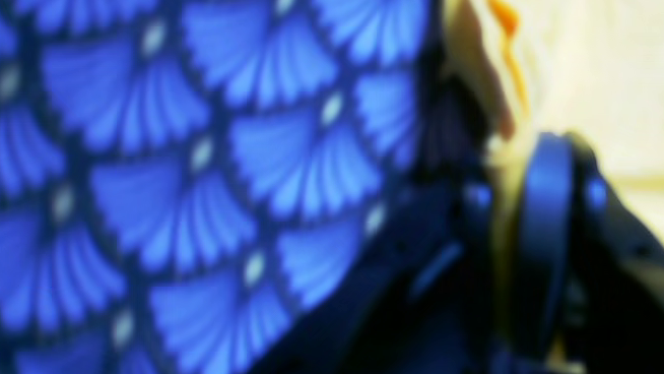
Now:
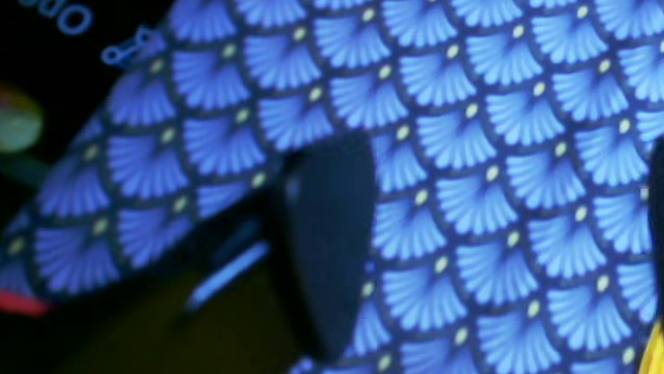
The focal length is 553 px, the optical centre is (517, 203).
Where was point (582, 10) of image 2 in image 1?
out of view
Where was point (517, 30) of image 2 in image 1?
out of view
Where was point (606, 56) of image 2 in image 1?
out of view
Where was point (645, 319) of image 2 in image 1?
out of view
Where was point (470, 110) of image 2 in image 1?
out of view
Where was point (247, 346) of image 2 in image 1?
on the gripper
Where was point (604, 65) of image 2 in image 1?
out of view
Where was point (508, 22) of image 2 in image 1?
out of view
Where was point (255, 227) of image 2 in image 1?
on the gripper
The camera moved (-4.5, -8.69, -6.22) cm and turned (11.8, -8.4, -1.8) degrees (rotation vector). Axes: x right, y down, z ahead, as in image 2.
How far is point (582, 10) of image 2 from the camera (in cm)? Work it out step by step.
Match in image 1: out of view, so can't triangulate
Depth ≈ 23.0 cm
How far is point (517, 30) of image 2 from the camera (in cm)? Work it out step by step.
Match in image 1: out of view, so can't triangulate
Depth ≈ 22.7 cm
